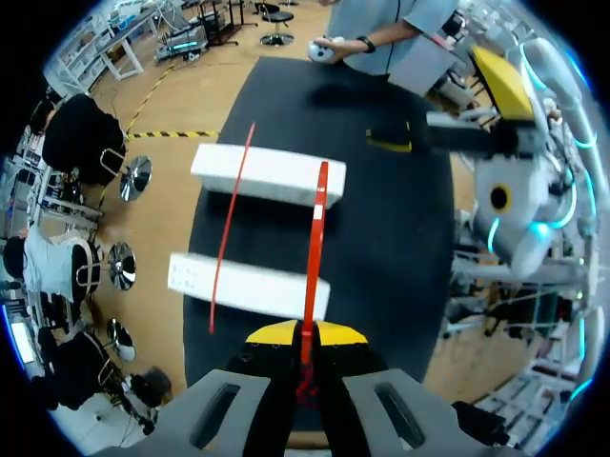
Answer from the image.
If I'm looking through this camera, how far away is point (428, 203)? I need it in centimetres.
48.8 centimetres
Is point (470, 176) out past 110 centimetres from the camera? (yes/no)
yes
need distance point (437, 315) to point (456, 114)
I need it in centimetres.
236.3 centimetres
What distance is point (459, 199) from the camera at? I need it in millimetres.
1443 millimetres
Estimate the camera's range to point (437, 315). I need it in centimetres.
46.1 centimetres
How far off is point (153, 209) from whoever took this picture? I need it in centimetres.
110.2 centimetres
